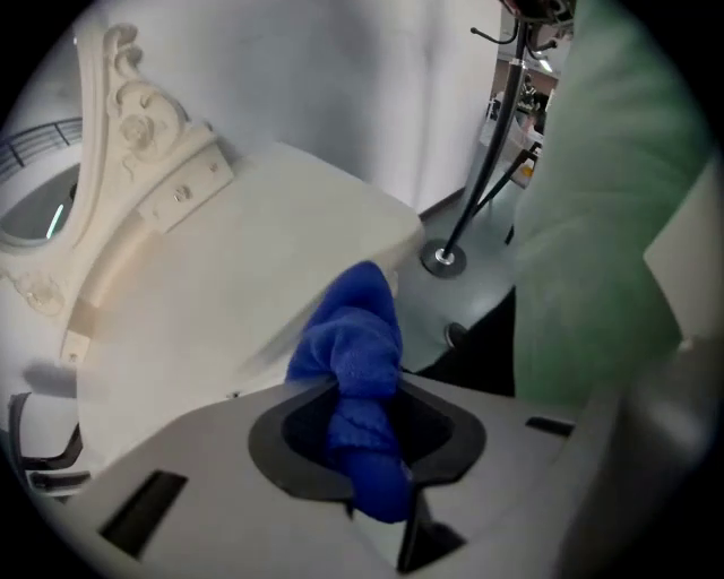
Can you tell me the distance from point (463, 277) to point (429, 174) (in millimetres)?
632

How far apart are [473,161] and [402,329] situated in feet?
4.501

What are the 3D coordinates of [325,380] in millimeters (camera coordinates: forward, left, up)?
(93, 22, -54)

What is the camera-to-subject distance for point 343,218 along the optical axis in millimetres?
160

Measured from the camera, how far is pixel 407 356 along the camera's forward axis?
811 mm

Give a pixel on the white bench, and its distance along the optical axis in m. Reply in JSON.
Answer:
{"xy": [227, 284], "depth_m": 0.141}

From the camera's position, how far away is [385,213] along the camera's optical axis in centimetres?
15.8

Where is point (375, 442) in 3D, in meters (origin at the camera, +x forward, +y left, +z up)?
(0.068, -0.006, -0.076)

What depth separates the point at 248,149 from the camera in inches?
11.67

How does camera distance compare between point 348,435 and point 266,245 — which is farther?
point 266,245

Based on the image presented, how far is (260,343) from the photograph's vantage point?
11.2cm

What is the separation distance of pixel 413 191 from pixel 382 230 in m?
0.876

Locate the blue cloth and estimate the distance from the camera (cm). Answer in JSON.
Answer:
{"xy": [360, 340], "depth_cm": 9.6}

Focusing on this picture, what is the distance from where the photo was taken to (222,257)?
0.160 m

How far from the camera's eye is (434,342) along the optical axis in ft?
2.712

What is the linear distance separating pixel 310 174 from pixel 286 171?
0.182 ft

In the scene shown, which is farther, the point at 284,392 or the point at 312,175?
the point at 312,175

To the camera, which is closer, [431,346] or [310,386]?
[310,386]

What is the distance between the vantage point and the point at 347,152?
1.525 ft
